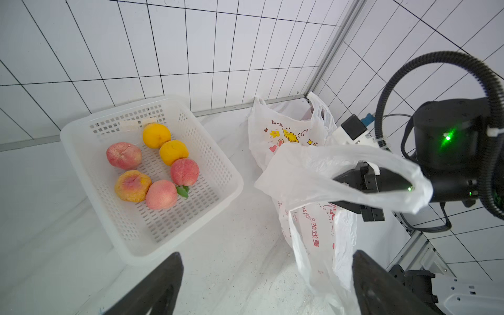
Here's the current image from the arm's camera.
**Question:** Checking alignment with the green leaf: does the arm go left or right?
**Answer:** left

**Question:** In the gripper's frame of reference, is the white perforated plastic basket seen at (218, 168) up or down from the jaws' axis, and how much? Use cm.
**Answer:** down 15.5 cm

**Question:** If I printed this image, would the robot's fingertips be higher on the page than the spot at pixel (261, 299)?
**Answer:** yes

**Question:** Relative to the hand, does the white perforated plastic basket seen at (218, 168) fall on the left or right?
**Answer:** left

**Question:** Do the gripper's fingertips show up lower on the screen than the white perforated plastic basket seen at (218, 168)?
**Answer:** yes

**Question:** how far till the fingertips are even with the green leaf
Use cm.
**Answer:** about 28.6 cm

